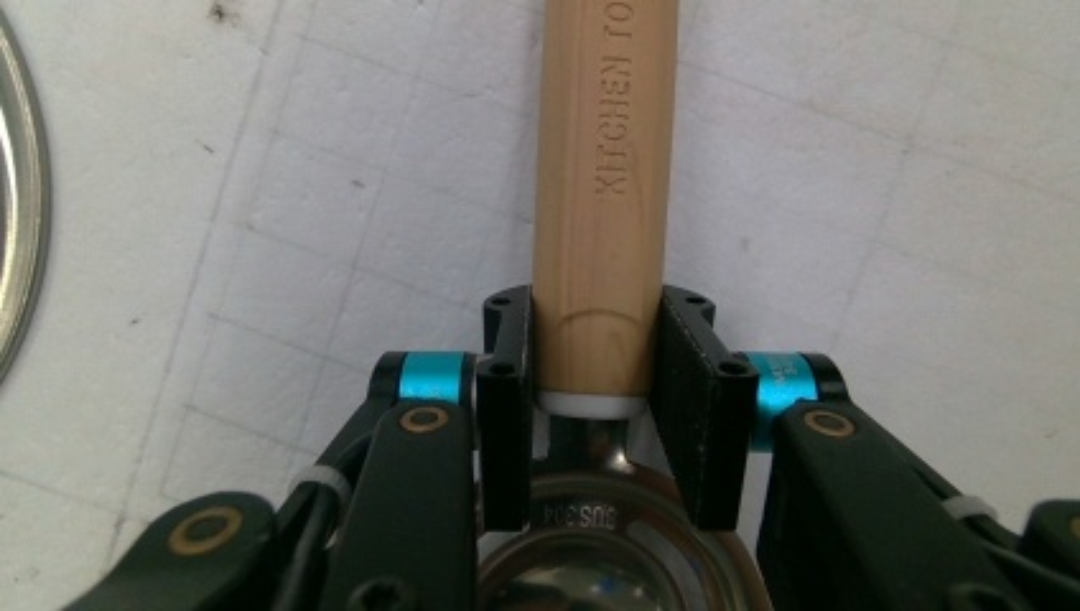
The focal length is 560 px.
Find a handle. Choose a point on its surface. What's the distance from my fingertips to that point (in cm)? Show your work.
Where the fingertips would meet: pixel (587, 342), depth: about 11.4 cm
Handle: pixel (607, 164), depth: about 8.0 cm
Forward = object depth - fingertip depth = 8.0 - 11.4 = -3.4 cm
Right of the fingertips: about 0.0 cm
Down from the fingertips: about -2.8 cm
Total distance = sqrt(forward^2 + right^2 + down^2) = sqrt((-3.4)^2 + 0.0^2 + (-2.8)^2) = 4.4 cm
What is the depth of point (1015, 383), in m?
0.107
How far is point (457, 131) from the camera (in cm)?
10.8
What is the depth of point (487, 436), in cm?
7.3
